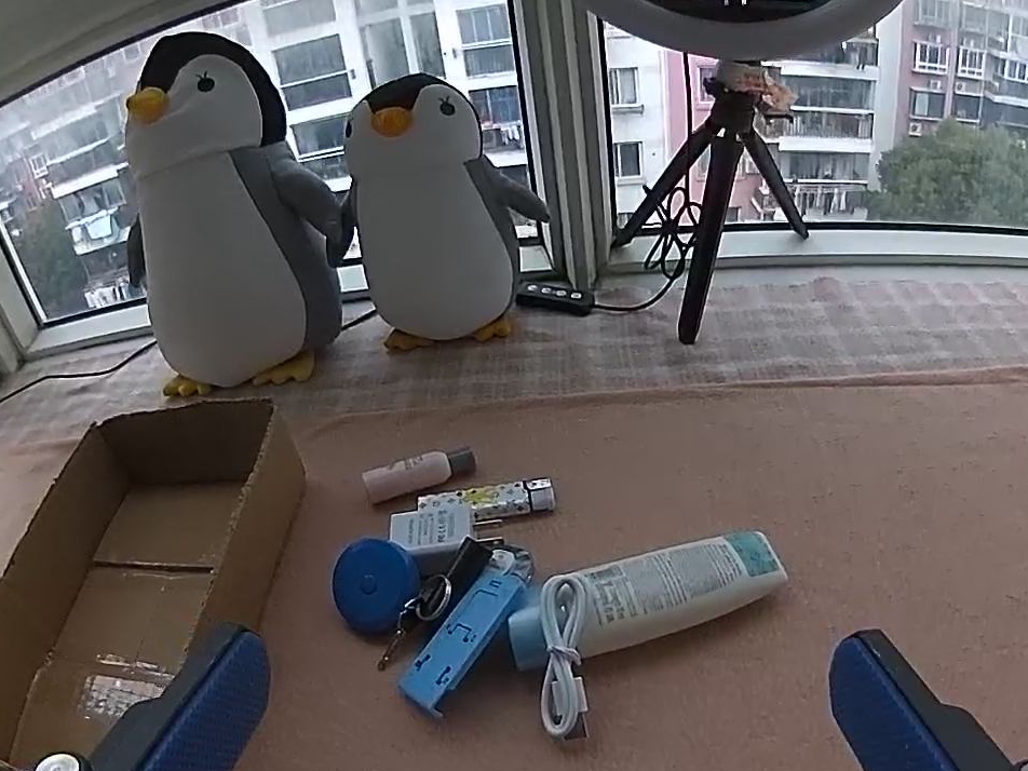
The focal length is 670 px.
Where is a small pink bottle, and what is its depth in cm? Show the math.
Position in the image: (415, 474)
Opposite edges: (365, 489), (475, 458)
Size in pixels = sqrt((475 - 365)^2 + (489 - 458)^2) = 114 px
Real size ≈ 7.1 cm
Depth = focal length * real size / size in pixels = 670 * 7.1 / 114 = 41.7 cm
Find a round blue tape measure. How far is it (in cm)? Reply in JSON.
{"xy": [372, 585], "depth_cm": 33.5}
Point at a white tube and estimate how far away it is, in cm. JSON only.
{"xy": [685, 580], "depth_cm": 31.4}
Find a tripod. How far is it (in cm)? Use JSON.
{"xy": [713, 211], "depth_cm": 46.7}
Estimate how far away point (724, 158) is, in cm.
45.3
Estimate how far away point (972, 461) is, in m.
0.38
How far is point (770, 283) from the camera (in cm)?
56.7
